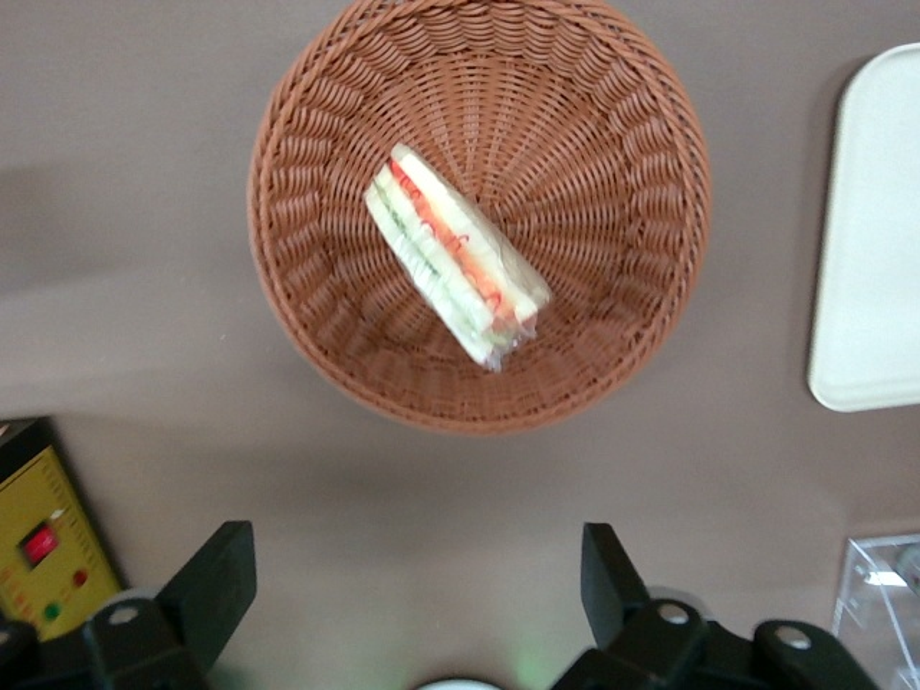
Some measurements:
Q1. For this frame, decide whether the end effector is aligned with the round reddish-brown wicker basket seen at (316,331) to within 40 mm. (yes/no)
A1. No

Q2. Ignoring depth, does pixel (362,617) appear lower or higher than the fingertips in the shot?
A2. Lower

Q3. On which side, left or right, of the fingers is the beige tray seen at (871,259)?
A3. Right

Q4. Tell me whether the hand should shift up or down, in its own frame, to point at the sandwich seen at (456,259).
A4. Up

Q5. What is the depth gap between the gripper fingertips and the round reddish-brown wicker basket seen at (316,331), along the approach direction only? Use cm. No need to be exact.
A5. About 24 cm

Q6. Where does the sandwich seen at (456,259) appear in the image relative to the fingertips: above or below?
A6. Above

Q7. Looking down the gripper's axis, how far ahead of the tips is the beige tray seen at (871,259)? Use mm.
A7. About 264 mm

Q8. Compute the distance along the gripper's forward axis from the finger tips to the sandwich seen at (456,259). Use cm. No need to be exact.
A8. About 17 cm

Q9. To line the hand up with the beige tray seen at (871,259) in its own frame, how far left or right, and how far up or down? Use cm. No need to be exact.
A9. Right 32 cm, then up 8 cm

